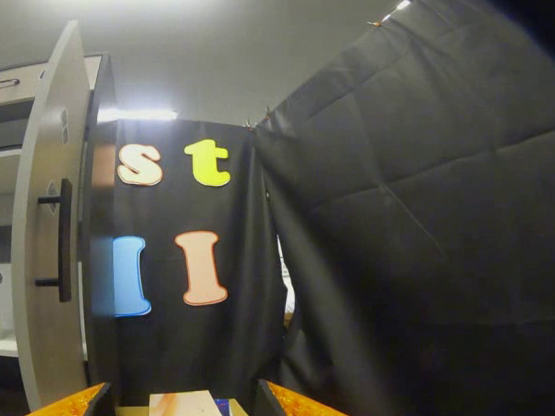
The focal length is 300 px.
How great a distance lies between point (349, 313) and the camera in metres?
0.834

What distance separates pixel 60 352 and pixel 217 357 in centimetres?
82.5

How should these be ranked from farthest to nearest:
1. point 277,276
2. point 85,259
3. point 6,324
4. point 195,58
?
point 195,58, point 277,276, point 6,324, point 85,259

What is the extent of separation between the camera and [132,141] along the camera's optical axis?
1193 mm

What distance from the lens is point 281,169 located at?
1247mm

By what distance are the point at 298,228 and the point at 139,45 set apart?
82.91 inches

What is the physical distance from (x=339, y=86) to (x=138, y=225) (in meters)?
0.964

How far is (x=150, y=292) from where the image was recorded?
91.8 centimetres

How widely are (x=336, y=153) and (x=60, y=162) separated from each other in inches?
32.63

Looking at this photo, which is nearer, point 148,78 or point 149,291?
point 149,291

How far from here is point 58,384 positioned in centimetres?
21.8

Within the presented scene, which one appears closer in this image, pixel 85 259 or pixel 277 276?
pixel 85 259

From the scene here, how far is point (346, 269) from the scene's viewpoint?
884 mm

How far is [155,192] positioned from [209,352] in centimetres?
75.1

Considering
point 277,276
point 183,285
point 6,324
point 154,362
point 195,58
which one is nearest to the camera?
point 6,324

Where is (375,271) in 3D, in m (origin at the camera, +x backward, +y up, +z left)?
(-0.779, -0.181, -0.280)

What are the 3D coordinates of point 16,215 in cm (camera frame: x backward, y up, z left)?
(-20.1, 0.4, 24.4)

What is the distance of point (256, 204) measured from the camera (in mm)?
1307

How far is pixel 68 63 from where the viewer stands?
1.056 feet

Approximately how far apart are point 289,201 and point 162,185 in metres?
0.523

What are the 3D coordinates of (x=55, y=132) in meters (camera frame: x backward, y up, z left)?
(-0.294, 0.130, 0.272)

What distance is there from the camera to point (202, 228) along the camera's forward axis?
1.146m

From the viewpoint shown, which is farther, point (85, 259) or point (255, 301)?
point (255, 301)
